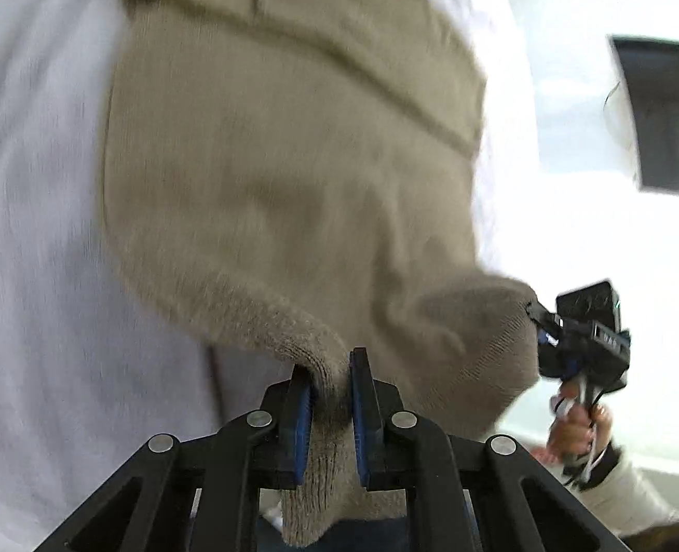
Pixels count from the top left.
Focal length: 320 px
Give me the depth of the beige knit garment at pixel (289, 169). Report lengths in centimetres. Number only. 20.0
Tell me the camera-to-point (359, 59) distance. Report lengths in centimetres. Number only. 23.5
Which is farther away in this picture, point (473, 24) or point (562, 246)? point (562, 246)
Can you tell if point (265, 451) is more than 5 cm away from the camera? yes
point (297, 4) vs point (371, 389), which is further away point (297, 4)
